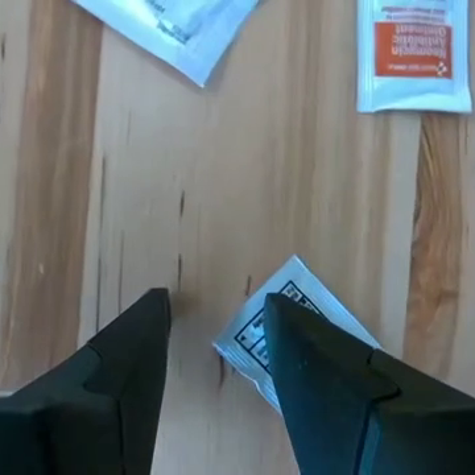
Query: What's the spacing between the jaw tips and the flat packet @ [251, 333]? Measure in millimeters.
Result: Around 13mm.
